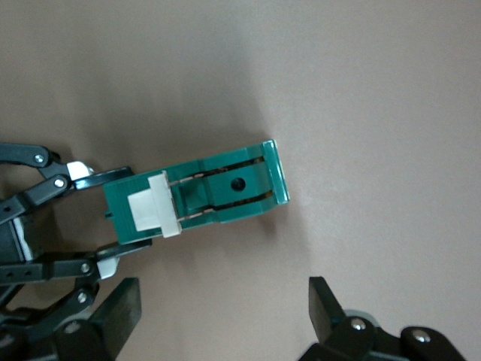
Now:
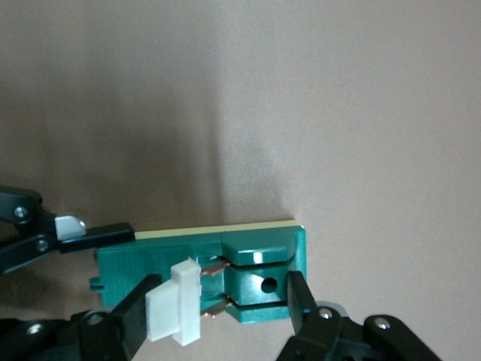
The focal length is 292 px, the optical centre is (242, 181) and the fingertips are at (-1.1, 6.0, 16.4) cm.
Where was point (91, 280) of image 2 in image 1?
[104, 212]
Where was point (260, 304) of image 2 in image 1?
[234, 202]
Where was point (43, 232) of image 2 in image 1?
[59, 173]
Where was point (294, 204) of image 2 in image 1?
[270, 125]
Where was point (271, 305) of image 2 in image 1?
[244, 203]
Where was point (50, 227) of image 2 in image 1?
[64, 170]
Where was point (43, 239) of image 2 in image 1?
[60, 178]
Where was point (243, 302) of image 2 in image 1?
[218, 203]
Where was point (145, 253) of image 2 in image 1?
[139, 181]
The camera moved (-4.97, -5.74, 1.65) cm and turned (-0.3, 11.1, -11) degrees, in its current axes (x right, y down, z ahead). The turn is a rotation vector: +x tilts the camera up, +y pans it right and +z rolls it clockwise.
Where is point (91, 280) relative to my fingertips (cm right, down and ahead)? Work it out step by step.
Match in image 1: (104, 212)
Lens distortion: small
Without the rotation = (104, 212) rotated by (0.3, -11.1, 11) degrees = (23, 178)
Disparity in y = 178 - 280 = -102 px
Pixels from centre = 178 - 181 = -3 px
Depth = (focal length × move down - pixels from centre × move ahead) / disparity = (292 × (-5.74) - (-3) × 1.65) / (-102) = (-1676.08 - (-4.95)) / (-102) = -1671.13 / (-102) = 16.4 cm
Right of the camera = (x - centre x) × depth / focal length = (91 - 242) × 16.4 / 292 = -8.5 cm
Down from the camera = (y - centre y) × depth / focal length = (280 - 181) × 16.4 / 292 = 5.6 cm
Offset = (right, down, depth) - fingertips = (-8.5, 5.6, 16.4) - (-1.1, 6.0, 16.4) = (-7.4, -0.4, 0.0) cm
Would the fingertips close on that exact spot? no
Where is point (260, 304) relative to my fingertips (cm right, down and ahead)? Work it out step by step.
Match in image 1: (234, 202)
Lens distortion: small
Without the rotation = (234, 202) rotated by (0.3, -11.1, 11) degrees = (173, 194)
Disparity in y = 194 - 304 = -110 px
Pixels from centre = 194 - 181 = 13 px
Depth = (focal length × move down - pixels from centre × move ahead) / disparity = (292 × (-5.74) - 13 × 1.65) / (-110) = (-1676.08 - 21.45) / (-110) = -1697.53 / (-110) = 15.4 cm
Right of the camera = (x - centre x) × depth / focal length = (260 - 242) × 15.4 / 292 = 0.9 cm
Down from the camera = (y - centre y) × depth / focal length = (304 - 181) × 15.4 / 292 = 6.5 cm
Offset = (right, down, depth) - fingertips = (0.9, 6.5, 15.4) - (-1.1, 6.0, 16.4) = (2.0, 0.5, -1.0) cm
Would the fingertips close on that exact spot? maybe
